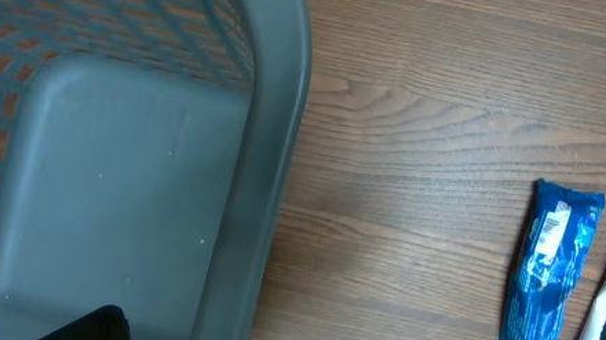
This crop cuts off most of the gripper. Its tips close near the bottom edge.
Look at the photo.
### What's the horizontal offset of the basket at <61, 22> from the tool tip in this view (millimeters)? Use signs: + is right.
-213

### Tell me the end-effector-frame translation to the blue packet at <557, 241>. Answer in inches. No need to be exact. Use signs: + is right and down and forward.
7, 6, 10

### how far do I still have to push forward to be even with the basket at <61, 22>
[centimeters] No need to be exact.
26

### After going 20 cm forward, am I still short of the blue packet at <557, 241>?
yes

